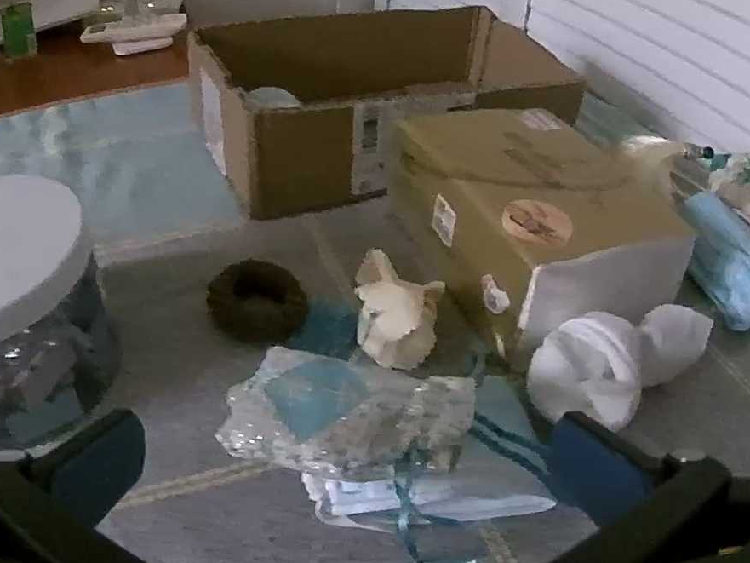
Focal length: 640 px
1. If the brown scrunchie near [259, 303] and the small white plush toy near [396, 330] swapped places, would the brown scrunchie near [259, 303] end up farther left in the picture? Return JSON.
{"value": "no"}
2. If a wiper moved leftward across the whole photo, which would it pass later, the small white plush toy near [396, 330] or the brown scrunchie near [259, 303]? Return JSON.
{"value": "the brown scrunchie"}
